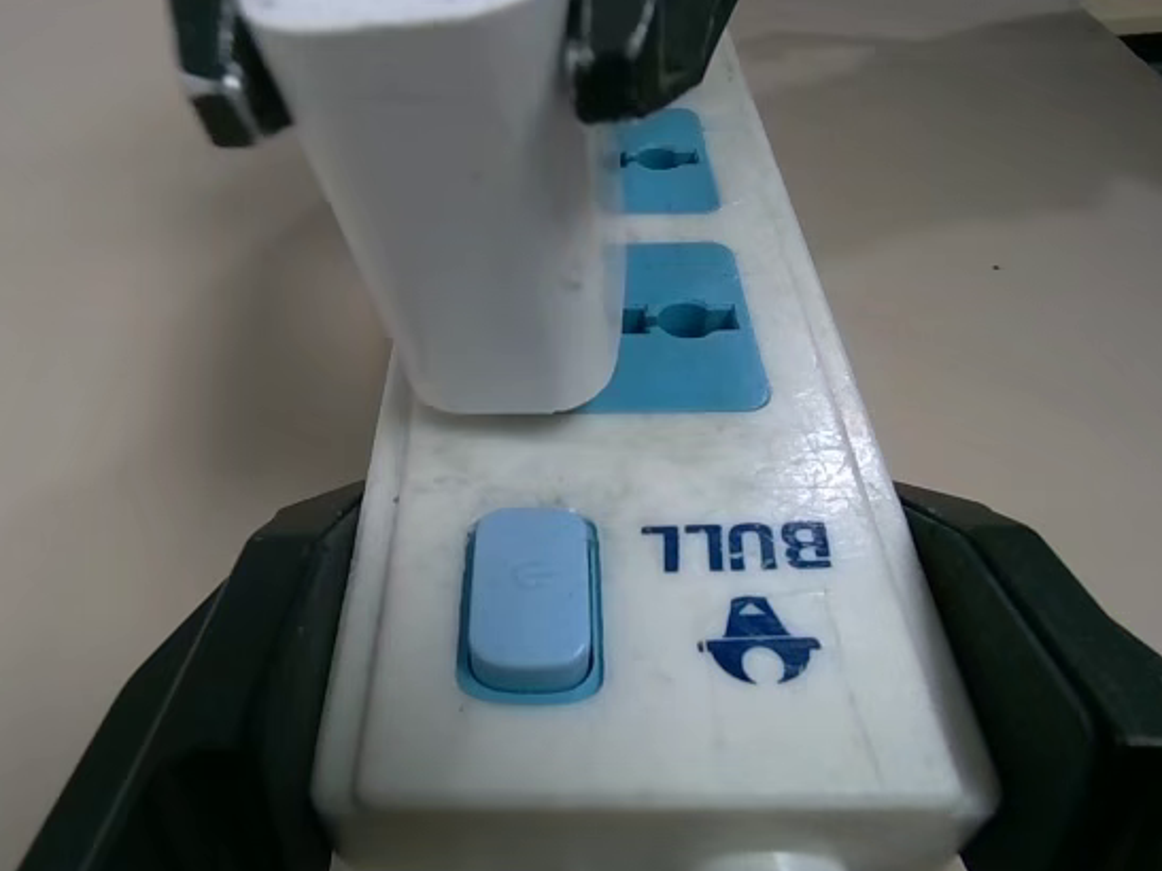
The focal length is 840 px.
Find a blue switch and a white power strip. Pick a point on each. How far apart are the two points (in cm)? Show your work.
Blue switch: pixel (532, 606), depth: about 7.5 cm
White power strip: pixel (706, 634), depth: about 7.6 cm
Offset in the image plane: about 1.6 cm
Depth offset = 7.6 - 7.5 = 0.1 cm
Straight-line distance = sqrt(offset in the image plane^2 + depth offset^2) = sqrt(1.6^2 + 0.1^2) = 1.6 cm
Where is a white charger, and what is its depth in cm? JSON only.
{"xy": [453, 185], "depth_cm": 6.2}
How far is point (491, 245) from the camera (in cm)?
6.7
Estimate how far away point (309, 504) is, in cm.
9.0
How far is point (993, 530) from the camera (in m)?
0.077
